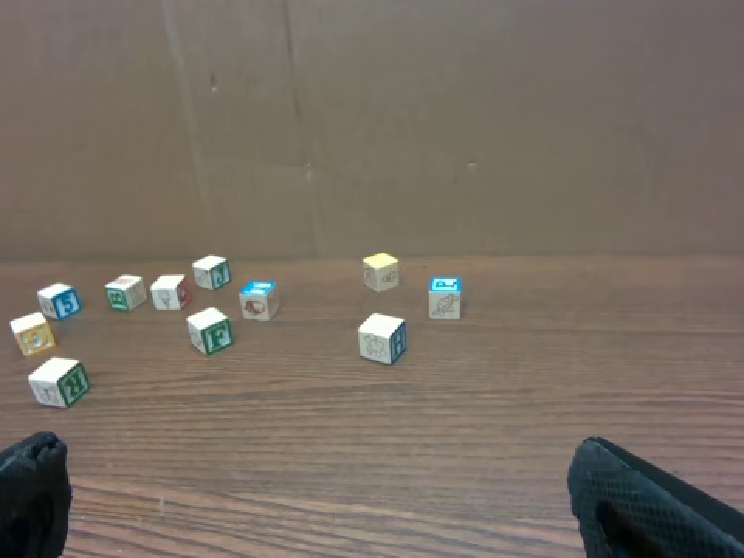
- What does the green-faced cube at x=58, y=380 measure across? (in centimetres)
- 4.5 centimetres.
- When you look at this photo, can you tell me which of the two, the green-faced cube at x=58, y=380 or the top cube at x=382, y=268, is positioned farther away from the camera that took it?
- The top cube.
